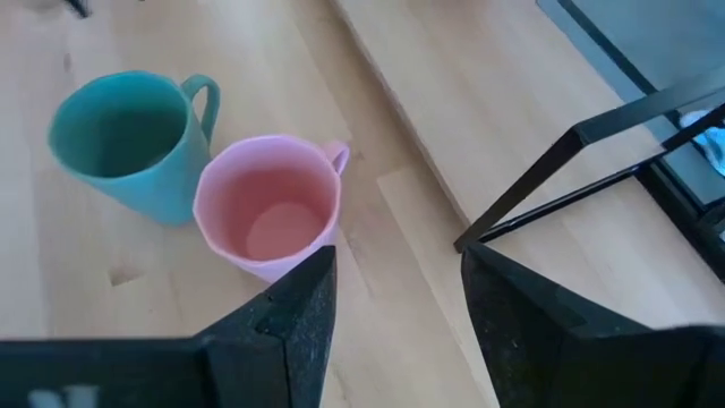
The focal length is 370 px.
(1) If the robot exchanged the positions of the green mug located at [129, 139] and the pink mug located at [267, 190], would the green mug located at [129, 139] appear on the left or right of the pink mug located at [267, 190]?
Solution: Right
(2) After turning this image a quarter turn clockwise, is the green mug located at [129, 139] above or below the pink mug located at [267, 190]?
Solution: Above
